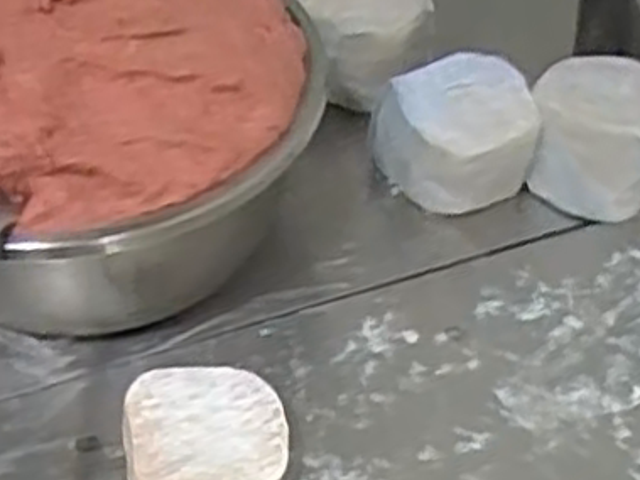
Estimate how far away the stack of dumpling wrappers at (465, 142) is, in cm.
70.3
